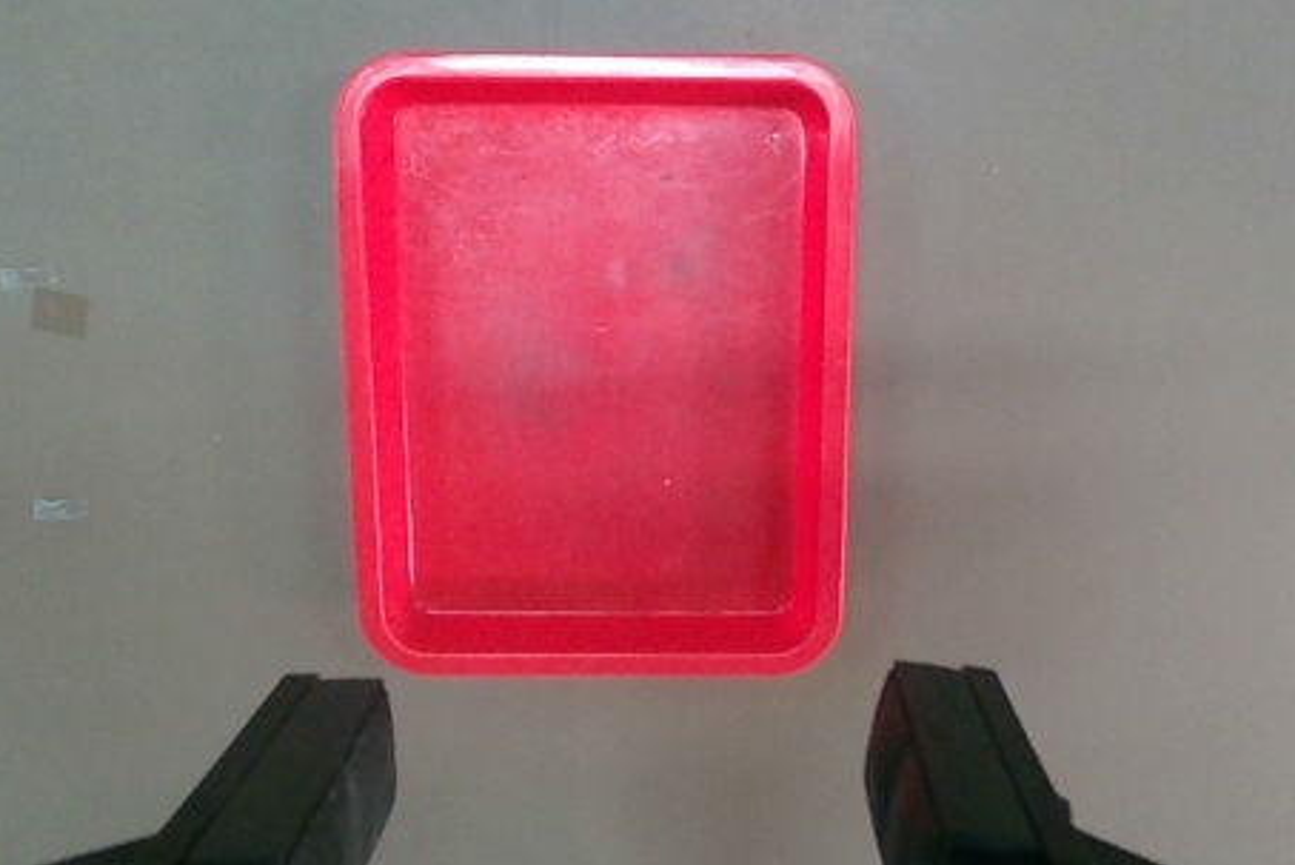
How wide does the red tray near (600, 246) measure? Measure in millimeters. Close to 262 millimeters.
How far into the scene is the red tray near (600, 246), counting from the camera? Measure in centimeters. 59.5 centimeters, roughly.
